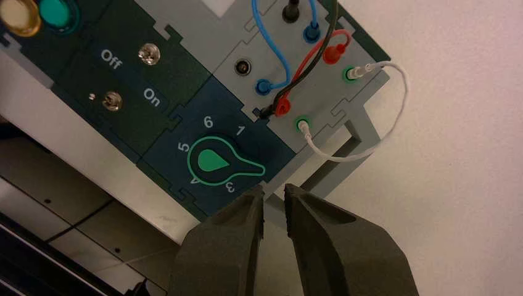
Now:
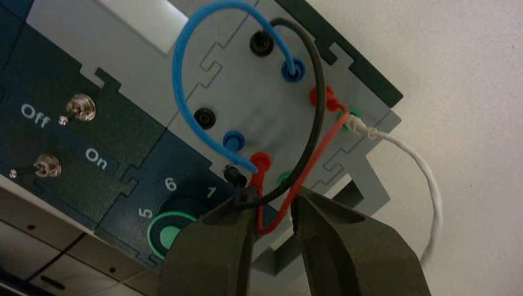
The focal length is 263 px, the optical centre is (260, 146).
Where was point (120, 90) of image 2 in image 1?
[181, 43]
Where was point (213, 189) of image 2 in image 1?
[242, 127]
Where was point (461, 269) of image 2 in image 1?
[445, 245]
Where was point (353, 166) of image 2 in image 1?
[353, 114]
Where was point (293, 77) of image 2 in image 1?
[312, 39]
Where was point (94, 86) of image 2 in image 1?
[161, 38]
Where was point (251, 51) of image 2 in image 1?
[283, 18]
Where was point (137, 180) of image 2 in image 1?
[181, 117]
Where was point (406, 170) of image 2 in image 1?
[395, 147]
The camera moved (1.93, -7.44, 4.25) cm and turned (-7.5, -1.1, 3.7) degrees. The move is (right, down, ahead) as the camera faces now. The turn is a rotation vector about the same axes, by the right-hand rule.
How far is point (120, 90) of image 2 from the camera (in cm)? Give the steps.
Match in image 1: (181, 43)
Lens distortion: small
Without the rotation = (181, 43) rotated by (7.5, 1.1, -3.7) degrees = (174, 7)
Parallax in y = 7 − 90 = -83 px
Pixels from centre = 7 − 146 = -139 px
Depth = (focal length × move down − pixels from centre × move ahead) / parallax = (263 × (-7.44) − (-139) × 4.25) / (-83) = (-1956.72 − (-590.75)) / (-83) = -1365.97 / (-83) = 16.5 cm
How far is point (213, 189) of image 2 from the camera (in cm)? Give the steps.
Match in image 1: (242, 127)
Lens distortion: small
Without the rotation = (242, 127) rotated by (7.5, 1.1, -3.7) degrees = (244, 93)
Parallax in y = 93 − 189 = -96 px
Pixels from centre = 93 − 146 = -53 px
Depth = (focal length × move down − pixels from centre × move ahead) / parallax = (263 × (-7.44) − (-53) × 4.25) / (-96) = (-1956.72 − (-225.25)) / (-96) = -1731.47 / (-96) = 18.0 cm
